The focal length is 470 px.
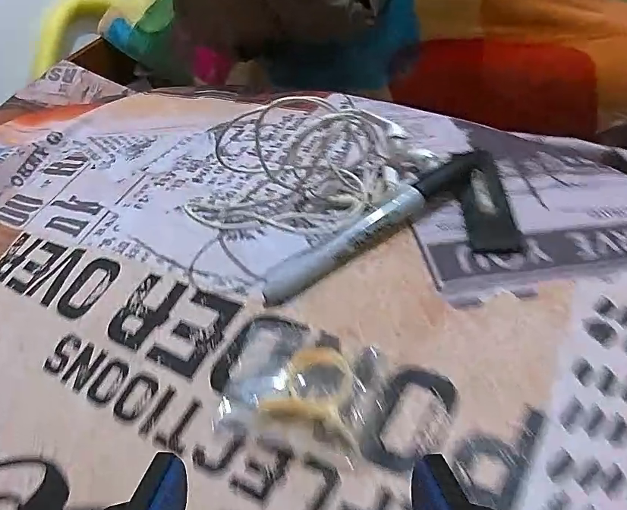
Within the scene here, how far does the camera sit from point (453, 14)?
1.106 ft

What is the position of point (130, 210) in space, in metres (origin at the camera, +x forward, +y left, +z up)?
(0.271, 0.110, 0.031)

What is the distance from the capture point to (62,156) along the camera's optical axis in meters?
0.367

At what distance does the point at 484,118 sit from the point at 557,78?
0.070 m

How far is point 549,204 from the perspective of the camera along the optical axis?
0.217m

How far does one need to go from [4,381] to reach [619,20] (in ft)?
1.584

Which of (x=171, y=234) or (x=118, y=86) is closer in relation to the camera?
(x=171, y=234)

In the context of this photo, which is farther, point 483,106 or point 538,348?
point 483,106

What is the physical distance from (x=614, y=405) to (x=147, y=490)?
158mm

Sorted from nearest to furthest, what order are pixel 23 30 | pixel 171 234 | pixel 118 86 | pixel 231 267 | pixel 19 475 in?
pixel 19 475
pixel 231 267
pixel 171 234
pixel 118 86
pixel 23 30

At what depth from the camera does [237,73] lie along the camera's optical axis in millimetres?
502

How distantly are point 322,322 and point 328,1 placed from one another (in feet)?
0.785

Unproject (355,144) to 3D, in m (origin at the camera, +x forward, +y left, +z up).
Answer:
(0.276, -0.025, 0.067)

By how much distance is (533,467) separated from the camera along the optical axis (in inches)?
5.20

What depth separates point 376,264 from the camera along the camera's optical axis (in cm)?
20.5

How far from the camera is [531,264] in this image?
0.631 feet

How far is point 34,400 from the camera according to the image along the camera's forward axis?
0.185 m

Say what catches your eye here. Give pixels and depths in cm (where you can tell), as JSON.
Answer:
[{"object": "printed blanket", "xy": [157, 318], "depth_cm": 20.5}, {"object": "marker pen", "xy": [362, 235], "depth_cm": 20.8}, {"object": "black strip", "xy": [491, 204], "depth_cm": 21.7}, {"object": "small crumpled clear wrapper", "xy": [301, 391]}, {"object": "tangled white cable", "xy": [309, 166]}]
